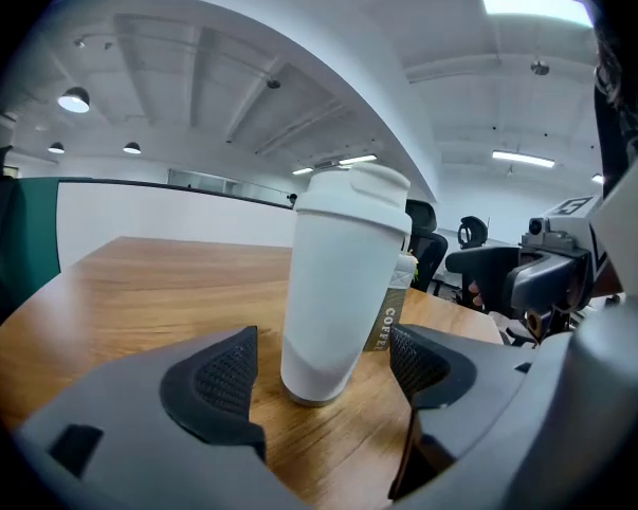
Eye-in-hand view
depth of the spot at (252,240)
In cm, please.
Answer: 84
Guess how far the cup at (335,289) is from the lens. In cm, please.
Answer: 9
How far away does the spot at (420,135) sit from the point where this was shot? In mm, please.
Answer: 2048
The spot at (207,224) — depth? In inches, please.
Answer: 26
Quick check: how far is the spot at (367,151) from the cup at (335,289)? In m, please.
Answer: 4.97
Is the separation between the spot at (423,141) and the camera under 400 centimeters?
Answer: Yes
